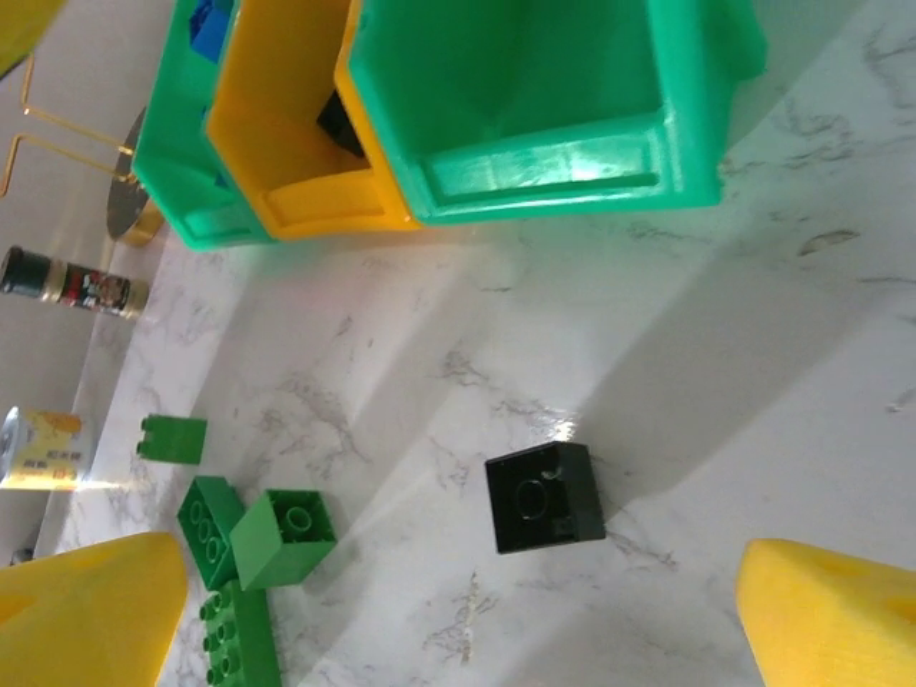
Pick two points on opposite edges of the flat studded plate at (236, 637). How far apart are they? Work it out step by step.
Real size ≈ 3.7 cm
Edge pixels: (204, 638), (272, 632)
Size in the image = √((272 − 204)² + (638 − 632)²) = 68 px
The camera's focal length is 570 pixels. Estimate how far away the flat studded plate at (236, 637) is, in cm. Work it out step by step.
Distance from the camera = focal length × real size ÷ size in the image = 570 × 3.7 ÷ 68 = 31.0 cm
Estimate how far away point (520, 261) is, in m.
0.24
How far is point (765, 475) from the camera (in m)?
0.16
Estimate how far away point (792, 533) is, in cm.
15.3
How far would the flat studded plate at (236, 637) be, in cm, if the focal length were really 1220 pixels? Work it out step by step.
Distance from the camera = focal length × real size ÷ size in the image = 1220 × 3.7 ÷ 68 = 66.4 cm
